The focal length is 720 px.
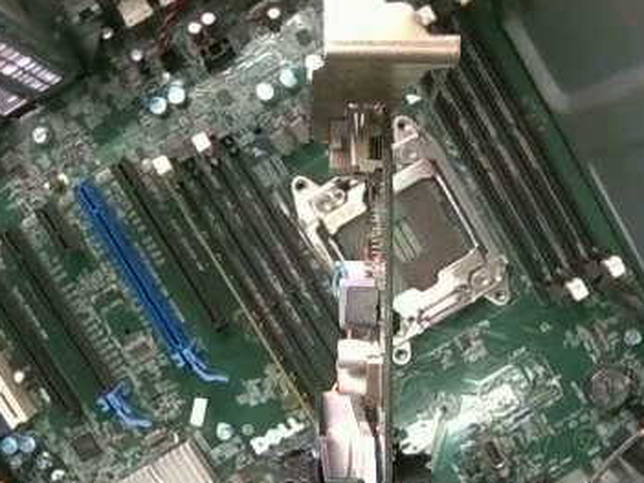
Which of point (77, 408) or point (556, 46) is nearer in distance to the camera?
point (556, 46)

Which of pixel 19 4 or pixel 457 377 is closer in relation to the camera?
pixel 19 4

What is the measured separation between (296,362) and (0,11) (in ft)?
0.641

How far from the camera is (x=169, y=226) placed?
340mm

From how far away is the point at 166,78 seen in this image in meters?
0.338

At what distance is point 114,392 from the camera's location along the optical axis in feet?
1.085

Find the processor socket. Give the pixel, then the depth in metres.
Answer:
[417, 217], 0.343 metres

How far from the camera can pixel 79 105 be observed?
1.107 feet

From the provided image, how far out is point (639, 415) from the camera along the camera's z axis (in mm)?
351

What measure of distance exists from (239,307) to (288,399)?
0.050 m

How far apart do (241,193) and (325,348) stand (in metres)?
0.082

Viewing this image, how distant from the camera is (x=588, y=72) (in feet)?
0.977

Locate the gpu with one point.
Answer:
(358, 370)

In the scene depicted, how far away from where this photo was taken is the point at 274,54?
0.340m

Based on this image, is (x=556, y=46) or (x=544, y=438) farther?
(x=544, y=438)

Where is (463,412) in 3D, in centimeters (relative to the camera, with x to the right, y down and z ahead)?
(6.9, 8.3, 35.0)

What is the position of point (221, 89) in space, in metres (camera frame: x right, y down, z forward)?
(-0.047, -0.071, 0.339)

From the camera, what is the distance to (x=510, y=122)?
34.5 cm

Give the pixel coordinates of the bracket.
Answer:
[382,41]

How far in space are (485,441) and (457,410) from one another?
2.1 centimetres
